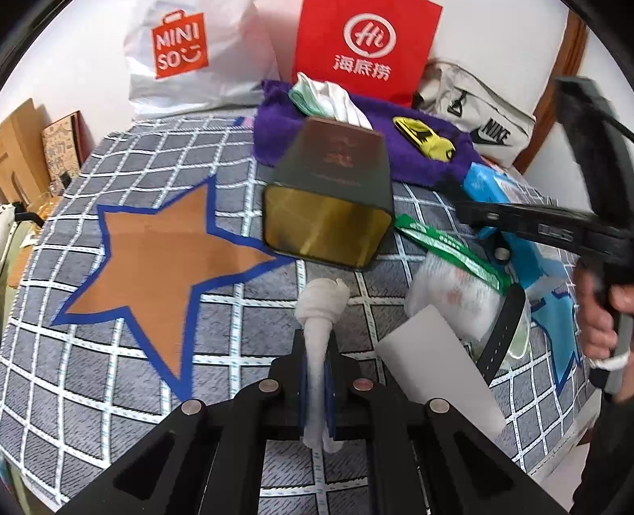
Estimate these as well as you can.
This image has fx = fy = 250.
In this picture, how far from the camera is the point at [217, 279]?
156 millimetres, roughly.
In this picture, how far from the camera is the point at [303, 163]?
147 millimetres, roughly.
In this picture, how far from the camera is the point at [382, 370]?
138 millimetres, roughly.
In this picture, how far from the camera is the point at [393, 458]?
42 millimetres, roughly.
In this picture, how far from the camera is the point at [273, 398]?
67 millimetres, roughly.
